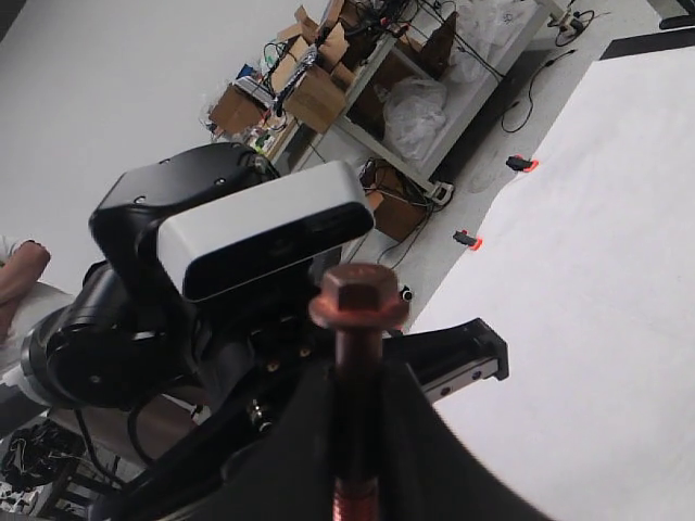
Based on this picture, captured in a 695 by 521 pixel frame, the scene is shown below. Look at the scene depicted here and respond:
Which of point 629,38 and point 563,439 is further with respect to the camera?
point 629,38

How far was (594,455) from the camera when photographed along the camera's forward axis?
415 mm

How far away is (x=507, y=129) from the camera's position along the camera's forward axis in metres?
2.259

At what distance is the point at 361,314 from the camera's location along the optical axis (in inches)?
3.99

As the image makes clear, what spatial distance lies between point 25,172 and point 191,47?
1.220 metres

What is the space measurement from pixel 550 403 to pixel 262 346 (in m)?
0.384

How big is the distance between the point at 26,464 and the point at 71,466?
0.427 feet

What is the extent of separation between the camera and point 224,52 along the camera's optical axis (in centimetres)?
330.3

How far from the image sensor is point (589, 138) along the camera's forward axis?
62.5 centimetres

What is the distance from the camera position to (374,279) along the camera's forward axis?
10.2 cm

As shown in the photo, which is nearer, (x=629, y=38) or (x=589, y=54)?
(x=629, y=38)

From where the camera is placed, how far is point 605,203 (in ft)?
1.795

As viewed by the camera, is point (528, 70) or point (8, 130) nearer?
point (528, 70)

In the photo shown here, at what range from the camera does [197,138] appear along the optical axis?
335.1 centimetres

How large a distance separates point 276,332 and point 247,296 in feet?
0.059

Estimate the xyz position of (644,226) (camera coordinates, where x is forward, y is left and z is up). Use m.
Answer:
(0.491, -0.266, 0.010)

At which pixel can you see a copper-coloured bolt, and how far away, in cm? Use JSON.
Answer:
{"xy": [356, 326], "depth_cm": 10.1}

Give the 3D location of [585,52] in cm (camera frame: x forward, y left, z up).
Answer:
(206.7, -89.4, 71.1)
